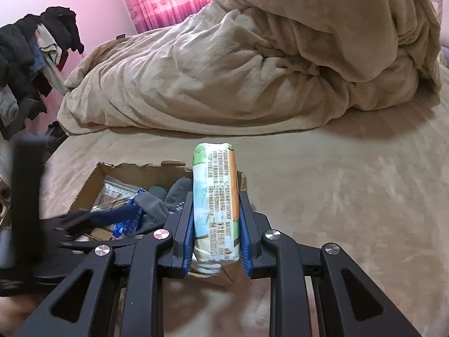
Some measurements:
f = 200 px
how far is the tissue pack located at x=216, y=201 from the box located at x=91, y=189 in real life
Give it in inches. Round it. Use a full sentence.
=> A string stretched from the box located at x=91, y=189 to the tissue pack located at x=216, y=201 would measure 11in.
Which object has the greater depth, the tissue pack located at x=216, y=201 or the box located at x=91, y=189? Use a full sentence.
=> Ranking the tissue pack located at x=216, y=201 and the box located at x=91, y=189 by depth, the farther comes out as the box.
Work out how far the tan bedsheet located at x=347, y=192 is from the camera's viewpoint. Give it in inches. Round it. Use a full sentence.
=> Seen from the camera, the tan bedsheet located at x=347, y=192 lies at a depth of 9in.
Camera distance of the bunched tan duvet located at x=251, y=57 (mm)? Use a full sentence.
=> From the viewpoint of this photo, the bunched tan duvet located at x=251, y=57 is 321mm away.
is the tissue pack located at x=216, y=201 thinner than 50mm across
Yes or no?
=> Yes
